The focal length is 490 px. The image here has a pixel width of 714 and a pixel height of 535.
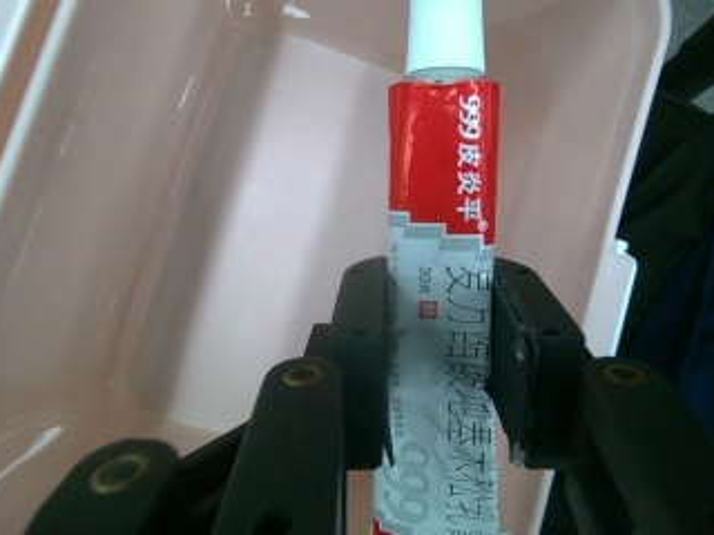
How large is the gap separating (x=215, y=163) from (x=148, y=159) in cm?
3.6

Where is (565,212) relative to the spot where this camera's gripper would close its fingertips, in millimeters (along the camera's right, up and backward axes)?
(57, 27, -54)

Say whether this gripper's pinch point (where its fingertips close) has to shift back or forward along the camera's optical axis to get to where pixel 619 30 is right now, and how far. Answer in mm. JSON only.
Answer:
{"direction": "forward", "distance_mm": 45}

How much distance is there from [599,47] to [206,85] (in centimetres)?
17.7

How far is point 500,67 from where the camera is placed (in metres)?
0.22

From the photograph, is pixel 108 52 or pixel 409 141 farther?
pixel 108 52

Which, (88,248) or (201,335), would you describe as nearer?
(88,248)

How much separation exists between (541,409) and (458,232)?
0.04m

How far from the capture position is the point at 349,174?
25.6 centimetres

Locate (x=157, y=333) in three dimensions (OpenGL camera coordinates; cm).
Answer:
(-9.6, -3.2, -24.2)

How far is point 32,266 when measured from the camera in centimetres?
14.9

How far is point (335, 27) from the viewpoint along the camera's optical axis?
0.24 metres

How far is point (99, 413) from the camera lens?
0.782ft

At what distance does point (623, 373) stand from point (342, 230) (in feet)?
0.64

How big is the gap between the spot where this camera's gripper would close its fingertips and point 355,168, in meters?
0.16

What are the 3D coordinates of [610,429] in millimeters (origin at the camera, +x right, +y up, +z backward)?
(32, -21, -59)

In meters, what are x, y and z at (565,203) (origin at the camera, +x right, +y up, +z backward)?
(0.075, 0.023, -0.169)

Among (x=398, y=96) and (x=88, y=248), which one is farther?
(x=88, y=248)

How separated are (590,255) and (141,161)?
0.588 ft

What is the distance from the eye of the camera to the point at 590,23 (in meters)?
0.17

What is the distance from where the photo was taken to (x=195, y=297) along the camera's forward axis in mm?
245

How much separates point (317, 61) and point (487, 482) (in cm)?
22.4

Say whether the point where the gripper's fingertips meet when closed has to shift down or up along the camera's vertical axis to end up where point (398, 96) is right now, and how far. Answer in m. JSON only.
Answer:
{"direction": "up", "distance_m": 0.041}

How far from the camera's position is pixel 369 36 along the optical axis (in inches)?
9.48

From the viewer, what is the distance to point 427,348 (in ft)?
0.32

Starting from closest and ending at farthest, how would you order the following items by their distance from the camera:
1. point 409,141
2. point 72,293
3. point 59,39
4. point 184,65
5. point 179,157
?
point 409,141, point 59,39, point 72,293, point 184,65, point 179,157

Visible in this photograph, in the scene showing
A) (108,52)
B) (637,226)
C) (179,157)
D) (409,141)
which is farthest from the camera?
(637,226)
